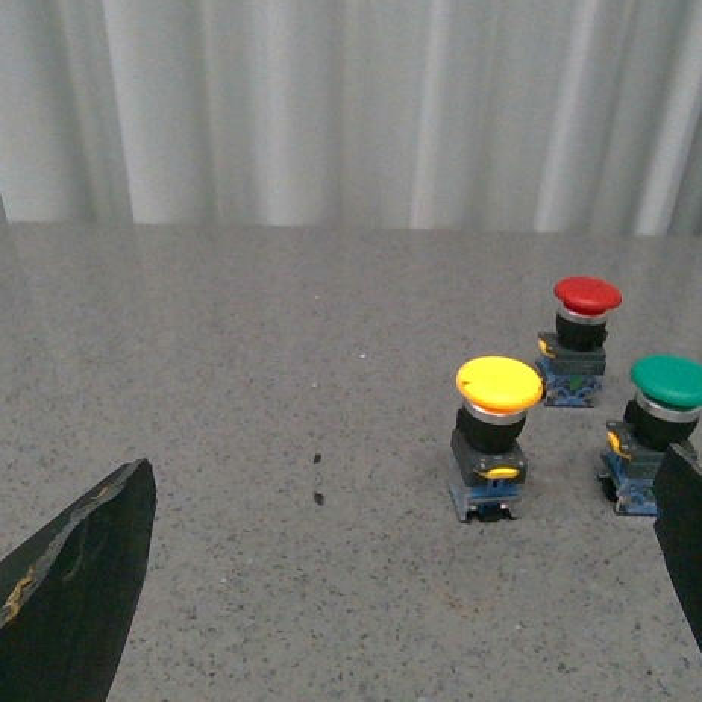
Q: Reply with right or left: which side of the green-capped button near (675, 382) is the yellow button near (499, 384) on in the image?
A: left
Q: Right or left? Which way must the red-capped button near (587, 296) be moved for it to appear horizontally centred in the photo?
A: left
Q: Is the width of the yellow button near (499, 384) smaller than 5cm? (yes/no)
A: yes
